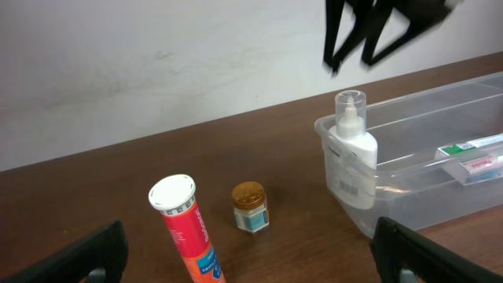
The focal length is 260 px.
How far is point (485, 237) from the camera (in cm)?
25.1
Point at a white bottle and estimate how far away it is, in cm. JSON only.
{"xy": [348, 130], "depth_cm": 26.1}
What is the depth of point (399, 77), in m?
0.674
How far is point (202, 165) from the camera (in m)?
0.459
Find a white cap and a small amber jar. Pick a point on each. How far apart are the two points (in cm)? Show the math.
White cap: at (174, 189), depth ≈ 17.8 cm
Small amber jar: at (248, 192), depth ≈ 29.4 cm
Gap across the image ≈ 5.6 cm
Depth gap = 29.4 - 17.8 = 11.6 cm
Total distance = sqrt(gap across the image^2 + depth gap^2) = sqrt(5.6^2 + 11.6^2) = 12.9 cm
